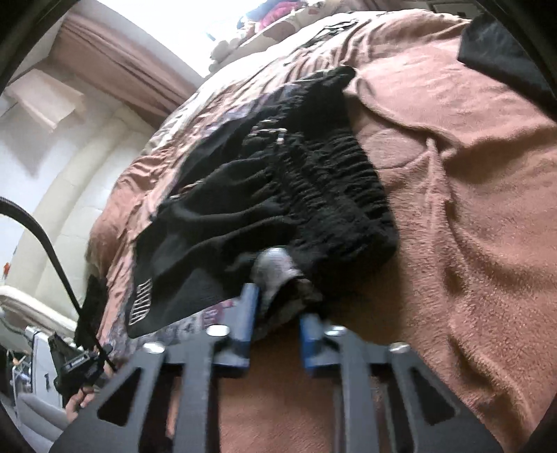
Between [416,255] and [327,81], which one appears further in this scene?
[327,81]

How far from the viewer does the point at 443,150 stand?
117mm

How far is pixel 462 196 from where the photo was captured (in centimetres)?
9.9

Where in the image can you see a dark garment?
(504, 56)

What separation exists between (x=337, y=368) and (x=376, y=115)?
0.708 ft

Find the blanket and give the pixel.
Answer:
[469,208]

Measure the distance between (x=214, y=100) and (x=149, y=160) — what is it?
1.416 ft

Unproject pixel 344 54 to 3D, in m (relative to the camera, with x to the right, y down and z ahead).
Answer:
(0.117, -0.318, 0.267)

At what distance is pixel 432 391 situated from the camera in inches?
1.69

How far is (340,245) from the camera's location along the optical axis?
104 mm

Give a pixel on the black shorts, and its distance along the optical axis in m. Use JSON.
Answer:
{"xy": [222, 227], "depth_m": 0.162}

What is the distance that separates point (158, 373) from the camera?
5.5 centimetres

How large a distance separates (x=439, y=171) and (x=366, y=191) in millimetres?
62

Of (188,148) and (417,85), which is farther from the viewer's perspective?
(188,148)

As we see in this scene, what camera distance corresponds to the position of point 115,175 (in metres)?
1.009

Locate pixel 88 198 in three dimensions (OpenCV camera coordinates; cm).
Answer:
(-101.4, -21.7, 85.4)

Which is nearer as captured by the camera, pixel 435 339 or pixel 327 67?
pixel 435 339

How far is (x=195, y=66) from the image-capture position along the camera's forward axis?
3.823 ft

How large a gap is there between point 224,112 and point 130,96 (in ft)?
4.418

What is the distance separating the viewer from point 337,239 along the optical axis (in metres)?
0.107
